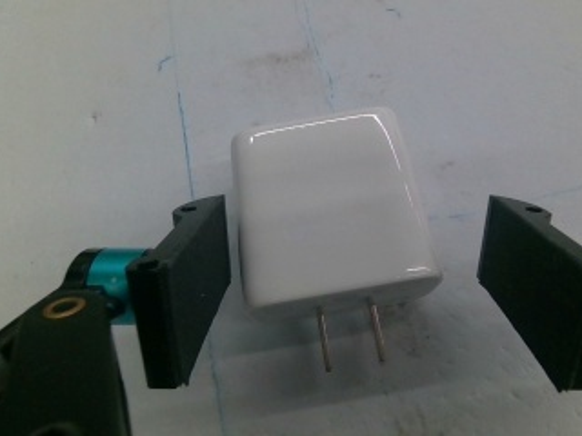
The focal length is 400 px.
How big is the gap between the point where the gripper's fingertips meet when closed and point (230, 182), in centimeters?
4.8

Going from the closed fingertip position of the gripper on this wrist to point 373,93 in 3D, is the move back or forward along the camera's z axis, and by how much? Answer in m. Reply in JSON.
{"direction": "forward", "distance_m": 0.030}

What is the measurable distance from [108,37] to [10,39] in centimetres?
4.5

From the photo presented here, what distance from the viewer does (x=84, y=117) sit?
15.4 centimetres

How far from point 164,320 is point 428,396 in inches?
2.82

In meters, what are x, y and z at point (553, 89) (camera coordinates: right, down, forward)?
(0.093, -0.046, 0.132)

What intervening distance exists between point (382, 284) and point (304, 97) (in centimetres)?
8.0

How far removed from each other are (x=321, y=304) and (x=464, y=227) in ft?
0.169

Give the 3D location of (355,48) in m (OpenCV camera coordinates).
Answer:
(0.025, -0.066, 0.151)

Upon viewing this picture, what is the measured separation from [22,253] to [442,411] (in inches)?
5.32

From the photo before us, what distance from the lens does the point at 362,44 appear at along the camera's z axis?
0.497 feet

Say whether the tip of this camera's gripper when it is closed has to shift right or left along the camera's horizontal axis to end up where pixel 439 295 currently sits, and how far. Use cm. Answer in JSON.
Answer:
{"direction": "right", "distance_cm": 2.3}

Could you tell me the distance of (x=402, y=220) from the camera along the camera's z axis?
9.9 centimetres

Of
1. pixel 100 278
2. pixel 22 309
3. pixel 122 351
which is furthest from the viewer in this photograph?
pixel 22 309

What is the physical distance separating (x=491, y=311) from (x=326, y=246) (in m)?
0.050

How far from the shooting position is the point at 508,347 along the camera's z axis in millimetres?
101

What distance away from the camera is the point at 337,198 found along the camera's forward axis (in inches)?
4.20

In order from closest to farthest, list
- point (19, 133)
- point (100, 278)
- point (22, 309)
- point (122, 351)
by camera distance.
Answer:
point (100, 278), point (122, 351), point (22, 309), point (19, 133)

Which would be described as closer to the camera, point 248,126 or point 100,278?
point 100,278

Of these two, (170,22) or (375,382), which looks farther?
(170,22)

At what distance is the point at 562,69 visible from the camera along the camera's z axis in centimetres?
13.5

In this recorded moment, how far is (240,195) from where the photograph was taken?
9.7cm

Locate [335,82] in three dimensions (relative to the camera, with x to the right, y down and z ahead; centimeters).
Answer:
(1.7, -5.1, 14.6)

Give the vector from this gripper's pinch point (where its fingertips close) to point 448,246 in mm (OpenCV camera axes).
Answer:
(28, 2, 3)

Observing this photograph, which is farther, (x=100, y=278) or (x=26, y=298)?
(x=26, y=298)

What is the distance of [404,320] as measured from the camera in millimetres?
108

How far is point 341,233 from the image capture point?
103 mm
